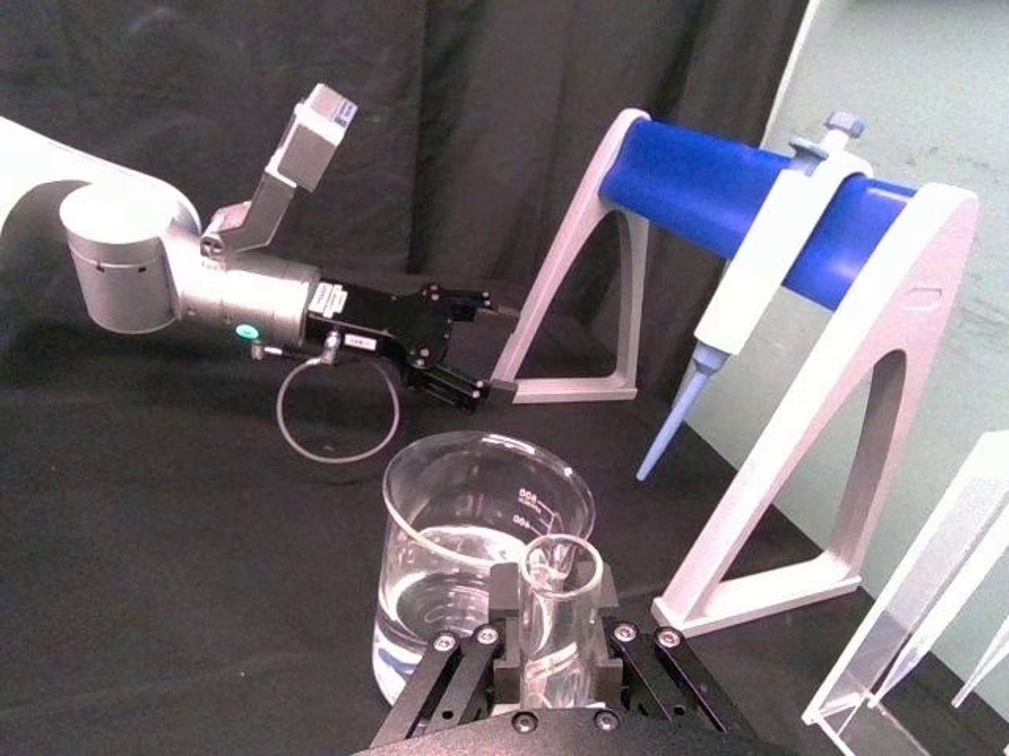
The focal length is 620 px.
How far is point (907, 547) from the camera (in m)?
0.734
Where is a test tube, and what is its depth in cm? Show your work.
Position in the image: (562, 566)
Edges: (521, 620), (595, 622)
Size in the image = √((595 - 521)² + (622 - 620)²) = 74 px
Real size ≈ 1.6 cm
Depth = focal length · real size / size in the image = 620 · 1.6 / 74 = 13.4 cm
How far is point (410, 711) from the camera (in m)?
0.113
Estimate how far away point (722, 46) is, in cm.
82.8
